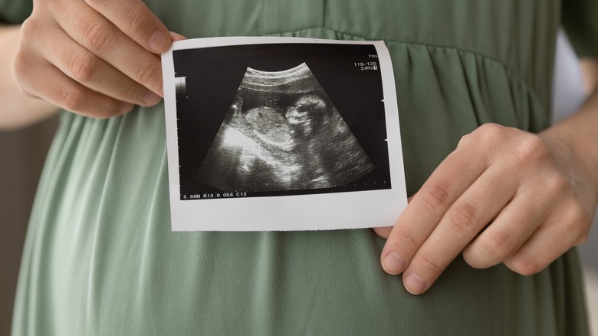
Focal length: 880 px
Depth of pixel <195, 99> from the viewer? (Unit: centimeters) No need to be exact.
Answer:
42 cm
What's the distance from my viewpoint to pixel <102, 61>? (Unit: centimeters) No need to be exact.
Answer:
43 cm
Please give distance of the ultrasound printout paper located at <282, 134> from pixel <102, 61>. (Unit: centimeters) No need to be exact.
Answer:
10 cm
What is the true 3D distance from pixel <195, 99> to pixel <502, 286>? (Unit: centimeters) No need to be exact.
Answer:
18 cm
Camera distance of the ultrasound printout paper? (Unit: centimeters) No need to be exact.
Answer:
42 cm
Guess how far pixel <284, 146> is from the lens. (Unit: centimeters) No need to be exact.
Answer:
42 cm
30 cm — is pixel <502, 286> closer than that to the camera?
Answer:
no
